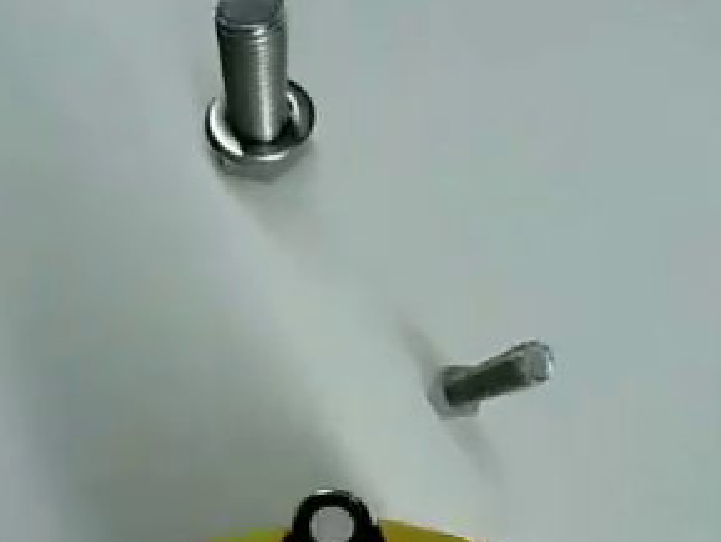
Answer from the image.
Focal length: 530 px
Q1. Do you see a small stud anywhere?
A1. yes

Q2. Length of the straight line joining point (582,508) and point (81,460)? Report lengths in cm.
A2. approximately 16.7 centimeters

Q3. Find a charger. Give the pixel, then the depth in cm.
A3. can't see any charger

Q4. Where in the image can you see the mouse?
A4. not in the image

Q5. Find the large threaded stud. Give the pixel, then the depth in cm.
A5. (255,73), 13.9 centimeters

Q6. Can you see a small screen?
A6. no

